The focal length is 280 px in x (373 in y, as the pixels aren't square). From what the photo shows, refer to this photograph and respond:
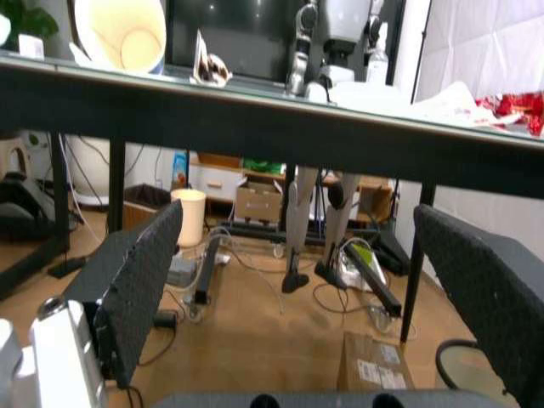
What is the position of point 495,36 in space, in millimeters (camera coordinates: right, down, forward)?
(1267, -721, 1549)

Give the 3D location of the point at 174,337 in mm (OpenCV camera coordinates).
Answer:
(-435, 443, 1238)

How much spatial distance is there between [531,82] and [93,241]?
258.9 cm

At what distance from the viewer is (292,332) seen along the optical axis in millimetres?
1389

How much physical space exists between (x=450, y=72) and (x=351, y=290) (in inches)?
51.63

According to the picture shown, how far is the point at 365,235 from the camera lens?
2221mm

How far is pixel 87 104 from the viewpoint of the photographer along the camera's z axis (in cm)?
24.9

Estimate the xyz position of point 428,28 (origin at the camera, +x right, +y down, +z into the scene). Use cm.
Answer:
(125.4, -106.4, 217.4)

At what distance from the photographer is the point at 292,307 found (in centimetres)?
157.2

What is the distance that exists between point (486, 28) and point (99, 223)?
2.768 m

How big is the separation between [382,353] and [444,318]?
959mm

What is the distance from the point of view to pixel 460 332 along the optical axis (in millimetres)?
1553

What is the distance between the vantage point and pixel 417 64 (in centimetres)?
226.1

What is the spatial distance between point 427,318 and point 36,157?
3207 millimetres

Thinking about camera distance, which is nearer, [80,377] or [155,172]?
[80,377]

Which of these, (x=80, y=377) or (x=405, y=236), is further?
(x=405, y=236)

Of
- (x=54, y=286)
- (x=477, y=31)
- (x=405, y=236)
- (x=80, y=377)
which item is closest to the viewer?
(x=80, y=377)

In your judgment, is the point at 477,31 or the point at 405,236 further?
the point at 405,236

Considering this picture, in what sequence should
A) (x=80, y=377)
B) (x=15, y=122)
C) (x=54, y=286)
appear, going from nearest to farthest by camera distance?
1. (x=80, y=377)
2. (x=15, y=122)
3. (x=54, y=286)

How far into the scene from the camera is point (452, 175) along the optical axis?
0.289 metres

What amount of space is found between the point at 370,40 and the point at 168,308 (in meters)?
1.331

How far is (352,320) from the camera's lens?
1.549 meters

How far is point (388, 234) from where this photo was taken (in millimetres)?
2283
